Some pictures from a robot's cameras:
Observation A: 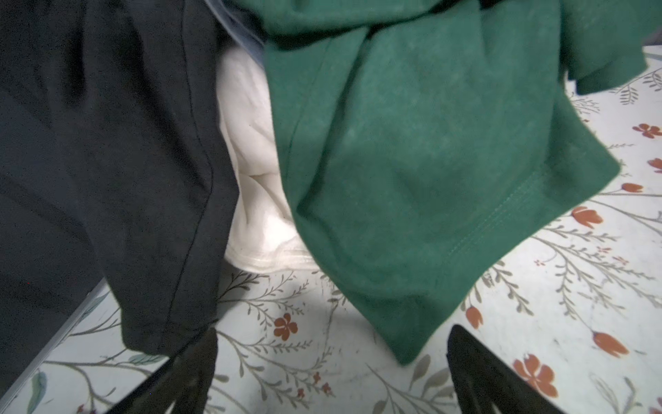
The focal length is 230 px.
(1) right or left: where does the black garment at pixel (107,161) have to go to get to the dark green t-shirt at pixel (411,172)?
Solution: right
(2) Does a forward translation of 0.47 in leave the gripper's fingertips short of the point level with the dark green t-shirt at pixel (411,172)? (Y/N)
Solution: Y
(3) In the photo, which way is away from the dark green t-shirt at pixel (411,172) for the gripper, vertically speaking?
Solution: down
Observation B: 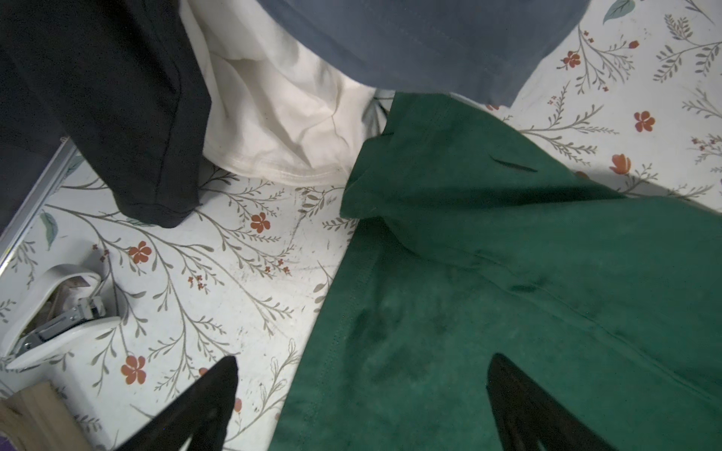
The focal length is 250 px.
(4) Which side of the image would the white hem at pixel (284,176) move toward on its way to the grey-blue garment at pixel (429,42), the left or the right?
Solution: right
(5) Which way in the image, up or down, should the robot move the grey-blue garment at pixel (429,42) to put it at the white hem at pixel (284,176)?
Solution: down
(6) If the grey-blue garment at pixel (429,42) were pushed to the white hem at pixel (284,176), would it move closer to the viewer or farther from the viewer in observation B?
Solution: farther
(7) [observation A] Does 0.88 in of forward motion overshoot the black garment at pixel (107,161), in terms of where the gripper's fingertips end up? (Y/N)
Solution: N
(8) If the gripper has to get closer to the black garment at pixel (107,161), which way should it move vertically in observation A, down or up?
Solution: up
